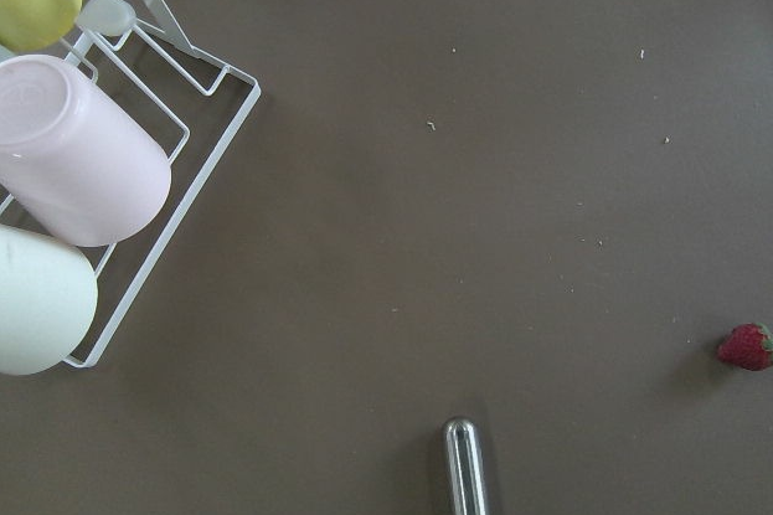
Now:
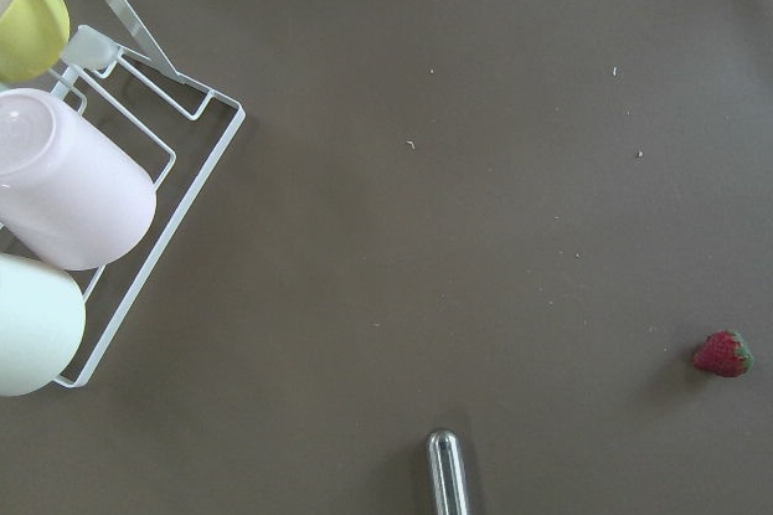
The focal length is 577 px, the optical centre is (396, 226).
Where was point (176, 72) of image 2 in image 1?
[191, 45]
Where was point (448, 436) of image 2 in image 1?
[466, 425]
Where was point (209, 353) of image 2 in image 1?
[221, 335]
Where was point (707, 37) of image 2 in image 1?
[739, 21]
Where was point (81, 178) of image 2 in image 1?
[95, 149]
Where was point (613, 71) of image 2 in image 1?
[641, 53]
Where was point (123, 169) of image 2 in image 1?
[138, 142]
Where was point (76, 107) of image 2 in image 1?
[89, 77]
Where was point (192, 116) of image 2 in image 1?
[207, 91]
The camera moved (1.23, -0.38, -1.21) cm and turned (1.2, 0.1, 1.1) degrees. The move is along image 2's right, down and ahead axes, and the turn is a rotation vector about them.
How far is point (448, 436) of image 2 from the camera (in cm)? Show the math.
Same point in image 1: (466, 425)
Lens distortion: small
Corrected for the turn = (466, 425) rotated by (-1.2, -0.1, -1.1) degrees = (469, 437)
Disparity in x = 469 - 448 = 21 px
Pixels from centre = 469 - 396 = 73 px
Depth = (focal length × move right - pixels from centre × move ahead) / disparity = (577 × 1.23 - 73 × (-1.21)) / 21 = (709.71 - (-88.33)) / 21 = 798.04 / 21 = 38.0 cm
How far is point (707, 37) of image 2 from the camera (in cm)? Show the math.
Same point in image 1: (739, 21)
Lens distortion: small
Corrected for the turn = (739, 21) rotated by (-1.2, -0.1, -1.1) degrees = (731, 28)
Disparity in x = 731 - 707 = 24 px
Pixels from centre = 731 - 396 = 335 px
Depth = (focal length × move right - pixels from centre × move ahead) / disparity = (577 × 1.23 - 335 × (-1.21)) / 24 = (709.71 - (-405.35)) / 24 = 1115.06 / 24 = 46.5 cm
